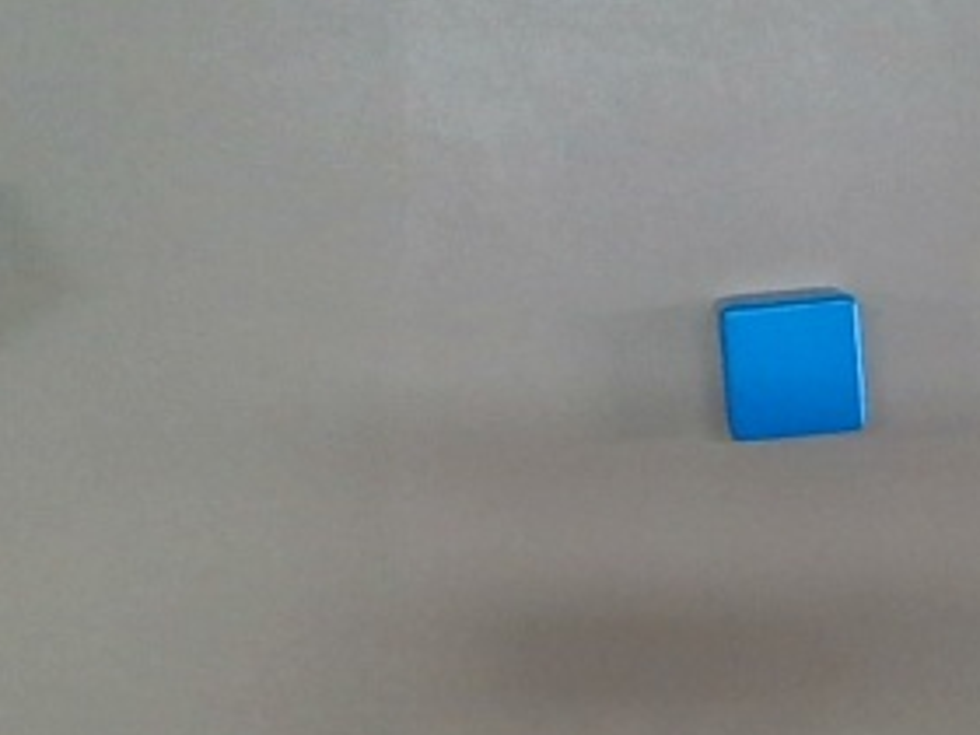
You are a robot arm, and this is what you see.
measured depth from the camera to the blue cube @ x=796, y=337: 49.3 cm
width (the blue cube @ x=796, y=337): 5.1 cm
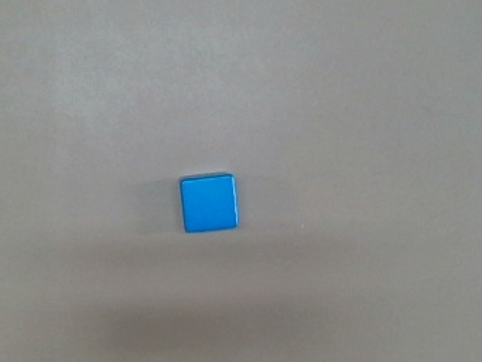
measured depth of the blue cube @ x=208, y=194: 50.5 cm
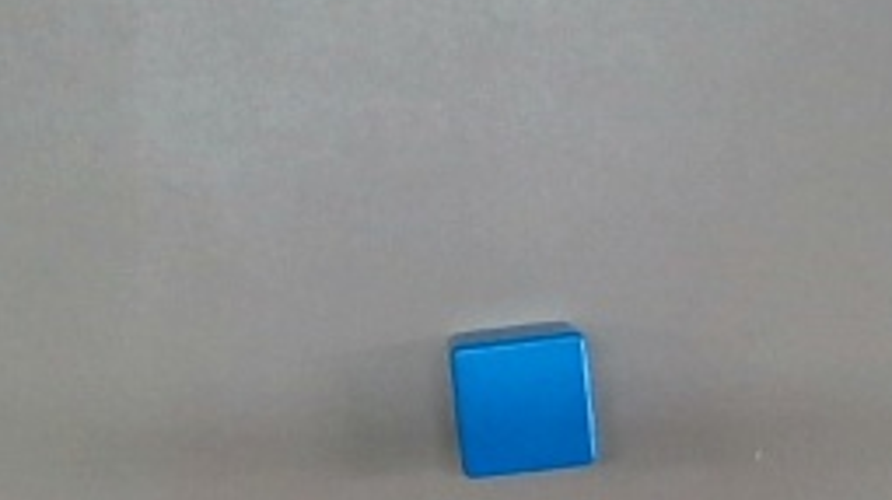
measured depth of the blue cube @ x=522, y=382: 49.9 cm
